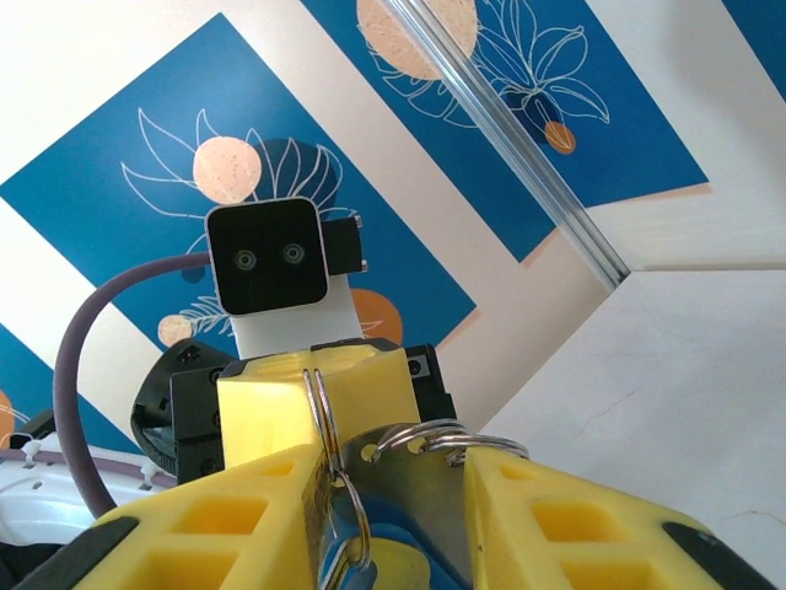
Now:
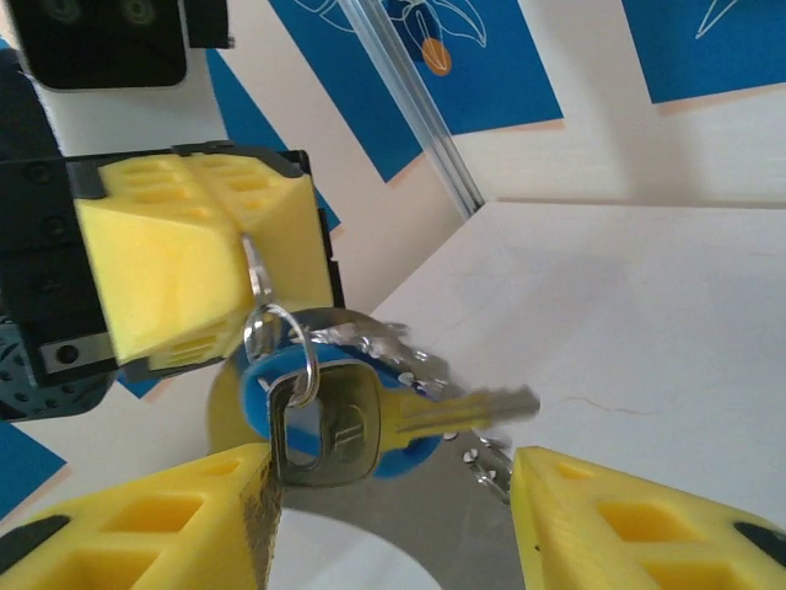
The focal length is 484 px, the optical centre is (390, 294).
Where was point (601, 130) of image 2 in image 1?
[758, 191]
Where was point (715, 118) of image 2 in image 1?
out of view
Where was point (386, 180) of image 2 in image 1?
[519, 259]
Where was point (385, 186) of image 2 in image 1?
[518, 265]
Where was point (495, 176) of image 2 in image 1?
[638, 244]
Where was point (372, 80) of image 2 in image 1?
[498, 167]
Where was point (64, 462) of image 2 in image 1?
hidden
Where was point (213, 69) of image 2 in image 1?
[352, 182]
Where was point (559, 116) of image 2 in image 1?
[703, 180]
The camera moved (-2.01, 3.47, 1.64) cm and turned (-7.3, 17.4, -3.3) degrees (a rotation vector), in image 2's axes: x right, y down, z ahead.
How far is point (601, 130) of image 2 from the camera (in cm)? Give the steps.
In image 1: (758, 191)
Lens distortion: small
Without the rotation = (758, 191) rotated by (7.3, -17.4, 3.3) degrees = (578, 161)
Shift in y = 161 - 130 = 31 px
Pixels from centre = 161 - 294 = -133 px
Depth = (focal length * move down - pixels from centre * move ahead) / shift = (484 * 3.47 - (-133) * 1.64) / 31 = (1679.48 - (-218.12)) / 31 = 1897.6 / 31 = 61.2 cm
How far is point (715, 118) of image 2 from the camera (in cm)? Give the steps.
In image 1: out of view, so can't triangulate
Depth ~ 49.8 cm
